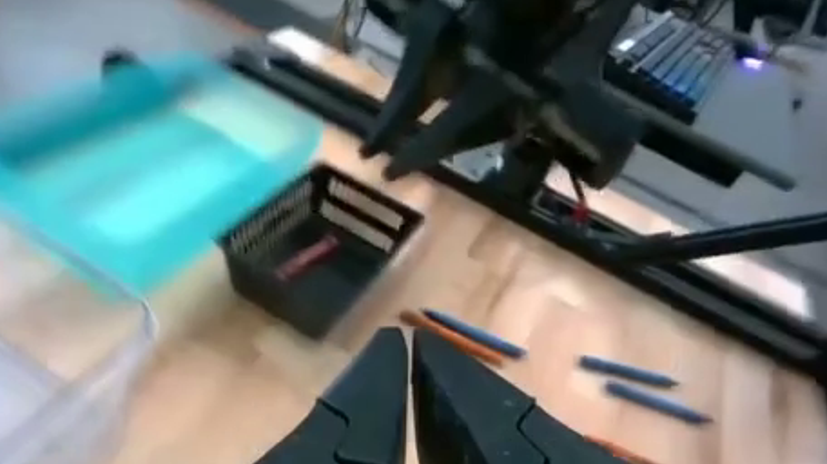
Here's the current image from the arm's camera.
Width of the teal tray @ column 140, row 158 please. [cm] 26.6 cm
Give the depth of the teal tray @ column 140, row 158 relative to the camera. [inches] 21.9 in
